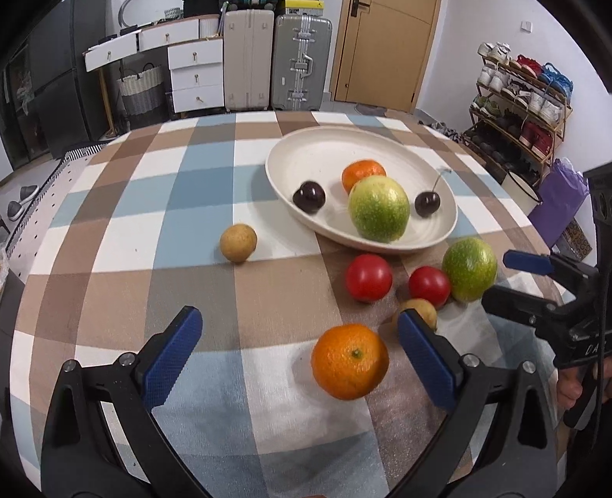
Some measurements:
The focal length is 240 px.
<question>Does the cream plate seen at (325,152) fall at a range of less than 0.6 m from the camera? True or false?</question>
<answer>True</answer>
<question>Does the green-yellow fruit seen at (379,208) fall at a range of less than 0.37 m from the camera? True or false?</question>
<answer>True</answer>
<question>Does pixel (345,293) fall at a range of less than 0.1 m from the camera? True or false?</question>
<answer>False</answer>
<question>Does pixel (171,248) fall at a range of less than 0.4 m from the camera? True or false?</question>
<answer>True</answer>
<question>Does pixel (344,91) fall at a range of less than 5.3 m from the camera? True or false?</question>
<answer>True</answer>
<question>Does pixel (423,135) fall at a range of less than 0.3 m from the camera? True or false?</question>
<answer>False</answer>
